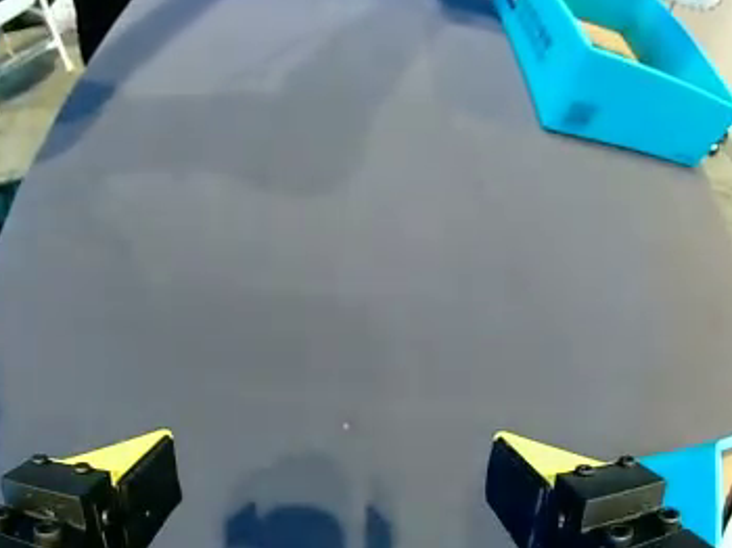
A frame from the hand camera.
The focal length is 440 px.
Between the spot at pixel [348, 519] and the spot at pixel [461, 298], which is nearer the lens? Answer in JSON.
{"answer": "spot at pixel [348, 519]"}
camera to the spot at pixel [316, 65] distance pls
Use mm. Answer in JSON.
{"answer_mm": 527}
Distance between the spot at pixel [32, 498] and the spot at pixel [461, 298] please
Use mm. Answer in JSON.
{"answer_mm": 377}
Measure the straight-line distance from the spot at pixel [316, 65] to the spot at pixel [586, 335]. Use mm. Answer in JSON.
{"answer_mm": 454}
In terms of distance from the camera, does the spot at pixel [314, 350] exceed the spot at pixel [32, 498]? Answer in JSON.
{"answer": true}
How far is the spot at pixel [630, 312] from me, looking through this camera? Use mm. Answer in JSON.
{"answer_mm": 418}
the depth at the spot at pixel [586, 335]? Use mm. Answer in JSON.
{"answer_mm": 400}
